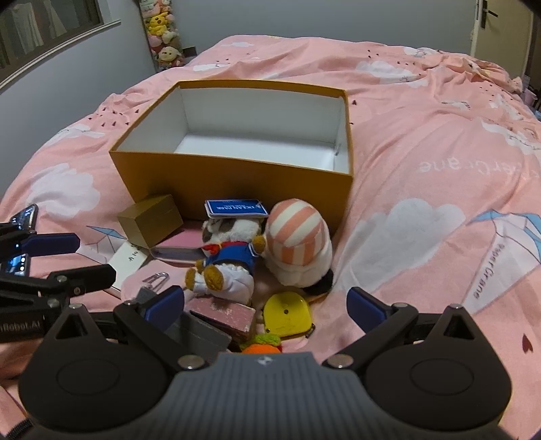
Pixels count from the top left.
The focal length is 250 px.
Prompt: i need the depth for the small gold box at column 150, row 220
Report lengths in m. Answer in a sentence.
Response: The small gold box at column 150, row 220 appears at a camera distance of 0.268 metres.

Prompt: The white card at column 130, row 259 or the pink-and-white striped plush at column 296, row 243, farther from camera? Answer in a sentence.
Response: Ranking the white card at column 130, row 259 and the pink-and-white striped plush at column 296, row 243 by depth, the farther comes out as the white card.

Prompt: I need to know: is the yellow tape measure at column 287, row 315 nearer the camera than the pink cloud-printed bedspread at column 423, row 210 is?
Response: no

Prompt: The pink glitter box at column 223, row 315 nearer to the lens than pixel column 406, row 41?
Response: yes

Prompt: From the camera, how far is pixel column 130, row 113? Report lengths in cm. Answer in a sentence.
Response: The z-distance from the camera to pixel column 130, row 113 is 56.3 centimetres.

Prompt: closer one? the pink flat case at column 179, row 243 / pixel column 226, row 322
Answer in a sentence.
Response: In the depth comparison of the pink flat case at column 179, row 243 and pixel column 226, row 322, the closer one is pixel column 226, row 322.

